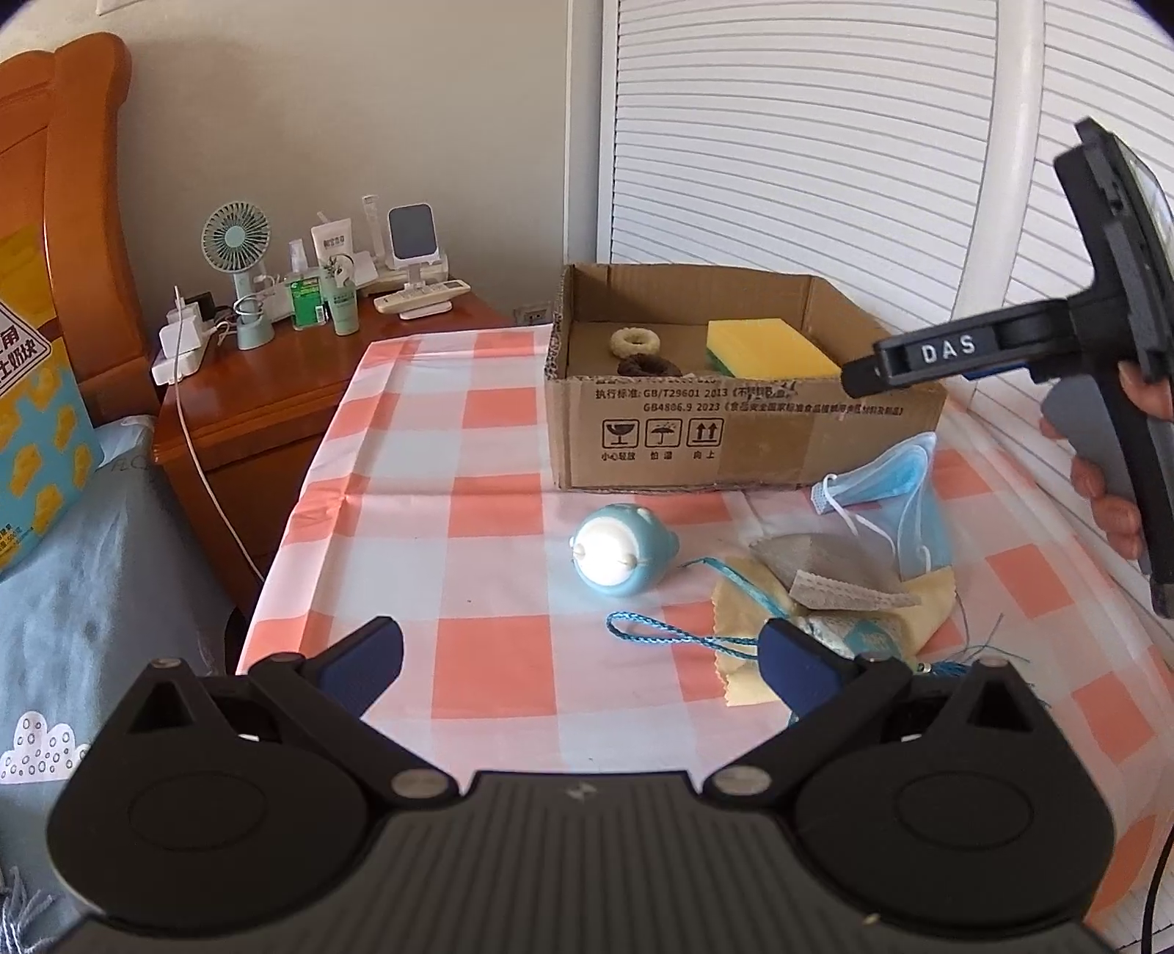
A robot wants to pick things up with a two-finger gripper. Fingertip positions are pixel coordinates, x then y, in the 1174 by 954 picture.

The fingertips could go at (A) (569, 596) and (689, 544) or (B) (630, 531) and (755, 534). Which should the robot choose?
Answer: A

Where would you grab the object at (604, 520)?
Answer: [[558, 553], [693, 564]]

